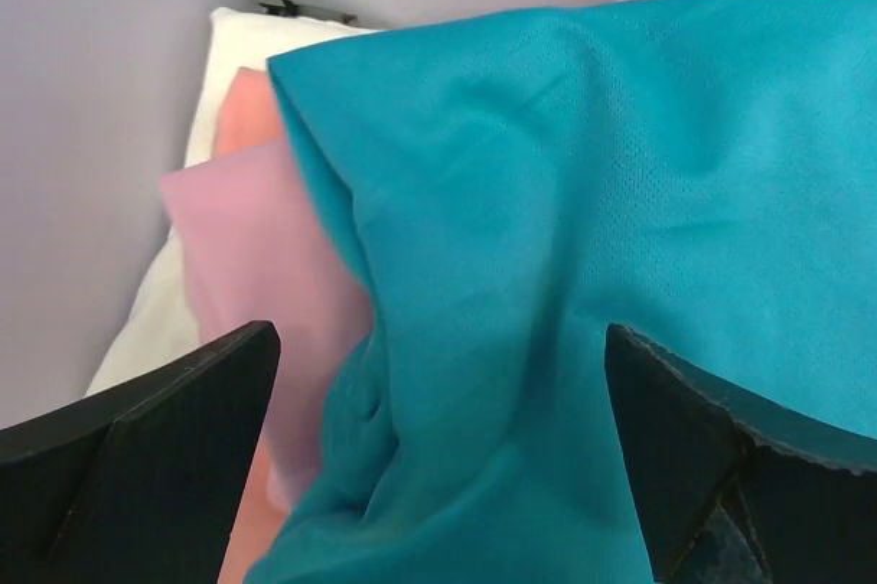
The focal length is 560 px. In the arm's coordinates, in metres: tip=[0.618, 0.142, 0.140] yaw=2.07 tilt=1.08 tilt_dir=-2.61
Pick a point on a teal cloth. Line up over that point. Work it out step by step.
Teal cloth: pixel (690, 169)
Spot straight below the gripper: (442, 337)
Error right in the image ~ 0.072 m
Error up in the image ~ 0.048 m
Image right, in the arm's axes = (cos(yaw), sin(yaw)) = (cos(2.07), sin(2.07)) = (-0.479, 0.878)
Image up, in the arm's axes = (-sin(yaw), cos(yaw)) = (-0.878, -0.479)
Move = error right * image right + error up * image up = 0.072 * (-0.479, 0.878) + 0.048 * (-0.878, -0.479) = (-0.077, 0.040) m
Target = tip + move = (0.618, 0.142) + (-0.077, 0.040) = (0.541, 0.182) m
Distance to move = sqrt((-0.077)**2 + 0.040**2) = 0.087 m
Lined up before the move (within 0.02 m)? 0.087 >= 0.02, so no
